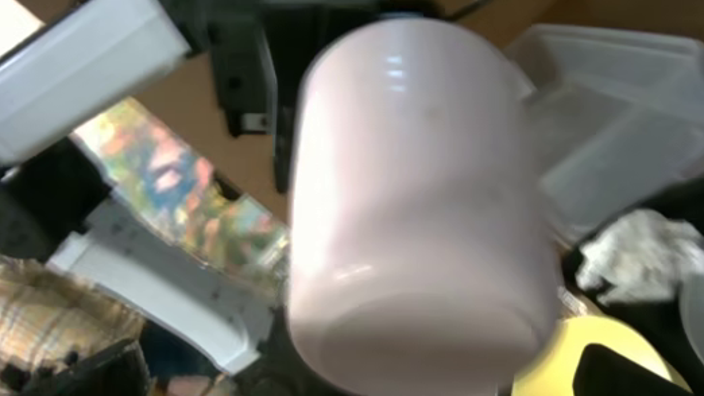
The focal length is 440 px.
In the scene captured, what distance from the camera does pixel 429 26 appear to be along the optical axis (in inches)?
4.64

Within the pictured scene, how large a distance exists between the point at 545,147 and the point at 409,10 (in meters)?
0.46

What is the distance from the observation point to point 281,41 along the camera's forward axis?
160 mm

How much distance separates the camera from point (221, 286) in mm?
430

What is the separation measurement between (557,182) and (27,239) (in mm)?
436

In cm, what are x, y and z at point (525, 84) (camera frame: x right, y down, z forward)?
(26.2, -17.2, 66.0)

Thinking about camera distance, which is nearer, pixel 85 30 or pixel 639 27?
pixel 85 30

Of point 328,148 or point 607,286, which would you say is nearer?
point 328,148

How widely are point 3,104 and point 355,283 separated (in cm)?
33.1

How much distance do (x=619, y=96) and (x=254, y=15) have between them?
522mm

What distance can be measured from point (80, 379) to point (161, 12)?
23.8 cm

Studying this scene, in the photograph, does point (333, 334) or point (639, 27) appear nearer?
point (333, 334)

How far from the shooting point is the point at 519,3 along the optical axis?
0.95 meters

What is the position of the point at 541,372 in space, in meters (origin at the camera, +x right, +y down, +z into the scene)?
(0.146, 0.135, 0.333)

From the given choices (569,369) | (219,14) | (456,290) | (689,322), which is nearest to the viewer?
(456,290)

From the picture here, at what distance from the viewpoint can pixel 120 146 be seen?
8.321 feet

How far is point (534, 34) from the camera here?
0.62 m

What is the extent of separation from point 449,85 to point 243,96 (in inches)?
5.19

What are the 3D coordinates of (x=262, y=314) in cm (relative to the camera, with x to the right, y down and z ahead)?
(-9.1, 11.9, 44.5)

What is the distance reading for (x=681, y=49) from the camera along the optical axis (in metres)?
0.37

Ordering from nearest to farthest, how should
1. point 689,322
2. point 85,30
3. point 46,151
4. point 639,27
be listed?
point 85,30 < point 689,322 < point 46,151 < point 639,27

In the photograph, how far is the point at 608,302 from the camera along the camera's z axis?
35.0 cm

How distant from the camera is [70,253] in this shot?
1.181 ft
